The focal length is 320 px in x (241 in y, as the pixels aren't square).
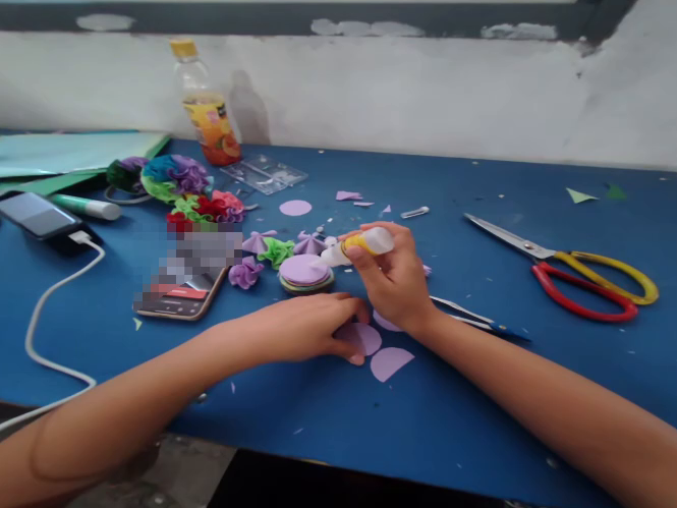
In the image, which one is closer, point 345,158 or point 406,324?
point 406,324

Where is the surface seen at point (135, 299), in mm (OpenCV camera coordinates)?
(-217, 64, 333)

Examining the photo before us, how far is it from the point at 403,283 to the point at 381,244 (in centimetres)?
4.7

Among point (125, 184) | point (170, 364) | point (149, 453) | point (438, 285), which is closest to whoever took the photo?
point (170, 364)

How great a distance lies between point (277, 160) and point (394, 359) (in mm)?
472

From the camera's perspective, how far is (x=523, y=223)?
0.45 meters

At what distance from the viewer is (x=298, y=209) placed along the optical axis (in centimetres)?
46.8

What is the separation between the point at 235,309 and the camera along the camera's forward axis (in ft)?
1.11

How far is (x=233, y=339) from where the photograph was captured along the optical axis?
8.40 inches

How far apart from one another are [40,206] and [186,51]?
32.3cm

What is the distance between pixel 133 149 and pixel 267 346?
593mm

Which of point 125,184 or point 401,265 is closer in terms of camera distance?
point 401,265

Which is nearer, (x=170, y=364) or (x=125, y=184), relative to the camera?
(x=170, y=364)

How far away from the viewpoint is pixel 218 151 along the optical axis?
539 mm

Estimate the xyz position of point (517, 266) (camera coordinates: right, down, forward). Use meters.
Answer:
(0.207, 0.020, 0.380)

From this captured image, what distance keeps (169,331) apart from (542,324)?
0.37 metres

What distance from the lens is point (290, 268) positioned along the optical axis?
1.104ft

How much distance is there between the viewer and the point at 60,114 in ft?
2.19

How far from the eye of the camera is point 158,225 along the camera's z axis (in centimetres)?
43.2

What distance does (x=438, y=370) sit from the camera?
0.28 metres

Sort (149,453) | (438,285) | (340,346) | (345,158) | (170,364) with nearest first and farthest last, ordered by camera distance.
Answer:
(170,364)
(340,346)
(438,285)
(345,158)
(149,453)

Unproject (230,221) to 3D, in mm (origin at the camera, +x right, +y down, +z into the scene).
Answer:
(-146, -57, 432)

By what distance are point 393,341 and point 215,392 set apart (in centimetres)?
17.3
